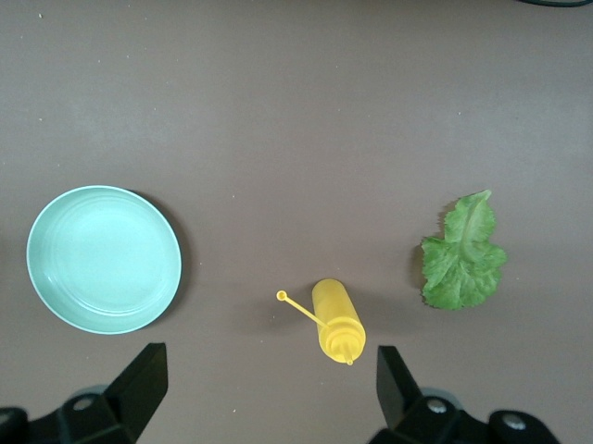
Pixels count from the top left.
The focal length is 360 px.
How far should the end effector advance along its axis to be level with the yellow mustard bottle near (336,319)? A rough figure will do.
Moving straight along its axis, the tool tip reaches the level of the yellow mustard bottle near (336,319) after 0.19 m.
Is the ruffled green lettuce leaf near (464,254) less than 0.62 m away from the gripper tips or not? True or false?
True.
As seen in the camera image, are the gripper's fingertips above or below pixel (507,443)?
In the camera image, the gripper's fingertips are above pixel (507,443).
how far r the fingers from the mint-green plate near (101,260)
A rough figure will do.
Straight-line range from the fingertips to the mint-green plate near (101,260): 0.41 m.
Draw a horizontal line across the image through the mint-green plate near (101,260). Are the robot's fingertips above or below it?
In the image, the robot's fingertips are below the mint-green plate near (101,260).
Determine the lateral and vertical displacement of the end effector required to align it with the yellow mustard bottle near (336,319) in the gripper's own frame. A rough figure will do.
The sideways and vertical offset from the gripper's axis to the yellow mustard bottle near (336,319) is 0.05 m to the right and 0.06 m down.
